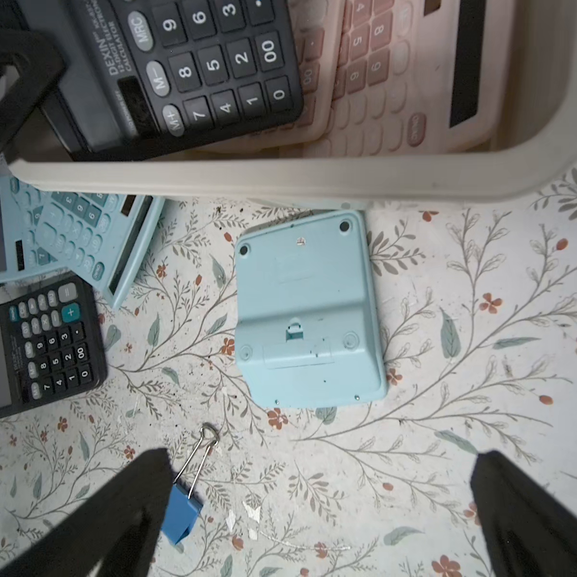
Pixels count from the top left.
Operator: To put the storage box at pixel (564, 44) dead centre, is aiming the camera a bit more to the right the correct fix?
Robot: Yes.
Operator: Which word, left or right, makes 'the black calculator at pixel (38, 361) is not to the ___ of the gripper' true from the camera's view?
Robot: Right.
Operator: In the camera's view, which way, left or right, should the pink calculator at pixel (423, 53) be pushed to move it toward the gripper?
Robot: Left.
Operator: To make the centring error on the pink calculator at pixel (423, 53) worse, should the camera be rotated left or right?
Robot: Left.
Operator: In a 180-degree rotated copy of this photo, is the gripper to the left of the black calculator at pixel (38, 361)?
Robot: Yes.
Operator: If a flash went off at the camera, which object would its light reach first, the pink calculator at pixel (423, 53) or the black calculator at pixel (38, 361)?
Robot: The pink calculator.
